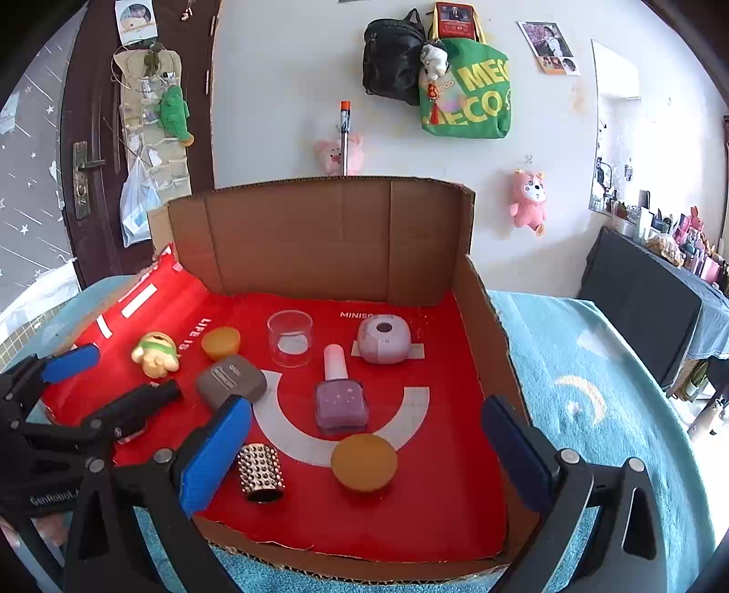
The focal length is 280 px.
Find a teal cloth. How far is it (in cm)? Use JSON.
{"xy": [583, 387], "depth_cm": 19.9}
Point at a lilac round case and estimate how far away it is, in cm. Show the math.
Position in the image: (383, 338)
Opposite edges: (356, 339), (411, 339)
Size in pixels = 411 - 356 = 55 px
Actual size ≈ 4.6 cm
Depth = focal length * actual size / size in pixels = 280 * 4.6 / 55 = 23.4 cm
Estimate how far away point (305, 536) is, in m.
0.113
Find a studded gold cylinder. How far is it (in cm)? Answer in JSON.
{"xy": [260, 472], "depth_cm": 12.6}
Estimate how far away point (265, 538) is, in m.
0.108
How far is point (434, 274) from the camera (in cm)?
28.3
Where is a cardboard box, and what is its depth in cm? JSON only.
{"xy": [319, 237], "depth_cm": 27.9}
